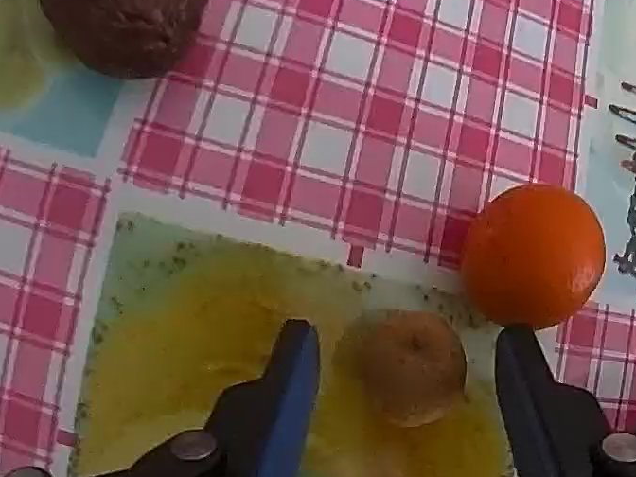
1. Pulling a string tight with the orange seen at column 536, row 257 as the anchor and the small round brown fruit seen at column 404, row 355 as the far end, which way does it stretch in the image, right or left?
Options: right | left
left
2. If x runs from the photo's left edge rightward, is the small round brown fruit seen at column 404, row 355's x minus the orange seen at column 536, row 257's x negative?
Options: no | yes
yes
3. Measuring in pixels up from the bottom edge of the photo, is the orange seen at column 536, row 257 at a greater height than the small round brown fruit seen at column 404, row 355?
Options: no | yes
yes
